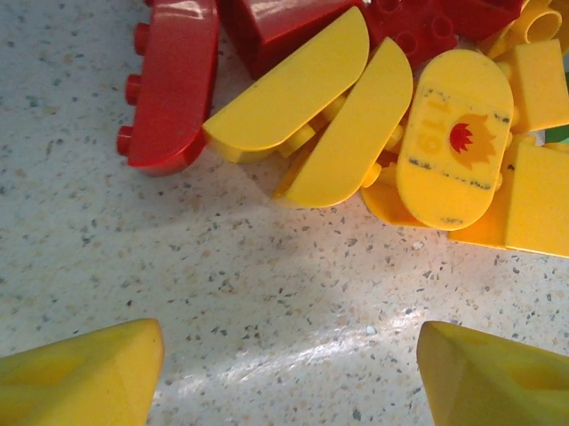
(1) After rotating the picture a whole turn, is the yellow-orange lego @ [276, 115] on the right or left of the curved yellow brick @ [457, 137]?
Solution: Left.
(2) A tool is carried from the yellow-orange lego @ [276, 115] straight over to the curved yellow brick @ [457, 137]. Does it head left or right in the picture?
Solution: Right.
